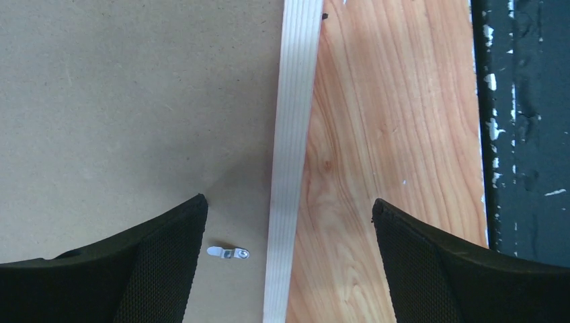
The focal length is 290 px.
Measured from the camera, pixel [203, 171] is 15.9 centimeters away.
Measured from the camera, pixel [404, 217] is 11.2 centimeters away.
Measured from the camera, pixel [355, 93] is 13.4 centimeters away.
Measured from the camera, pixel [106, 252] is 7.6 centimeters away.
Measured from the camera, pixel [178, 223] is 11.2 centimeters away.
